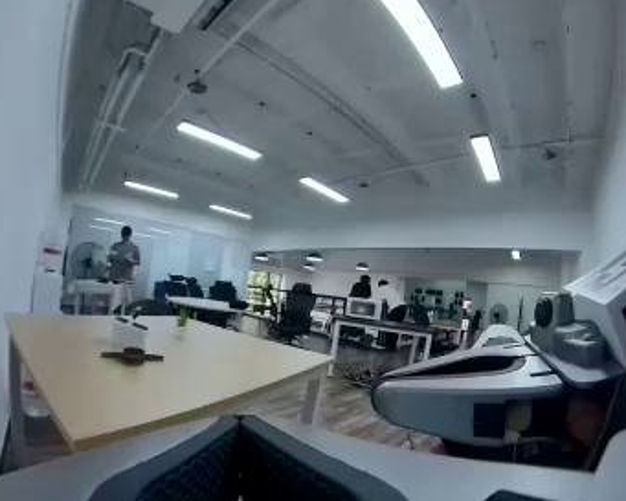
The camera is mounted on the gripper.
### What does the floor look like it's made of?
It looks like wood, or a wood-effect covering, laid in planks.

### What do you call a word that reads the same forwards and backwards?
A palindrome.

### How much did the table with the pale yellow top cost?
I can't tell from the photo.

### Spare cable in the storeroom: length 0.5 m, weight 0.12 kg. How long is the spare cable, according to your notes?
0.5 m

### I want the one farther from the camera, the spot at x=133, y=355 or the spot at x=274, y=391.
The spot at x=274, y=391 lies farther out.

### how far is the spot at x=133, y=355 from the spot at x=298, y=309 in real life
I need it in feet.
About 12.6 feet apart.

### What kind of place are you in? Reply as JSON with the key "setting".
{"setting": "open-plan office or workshop"}

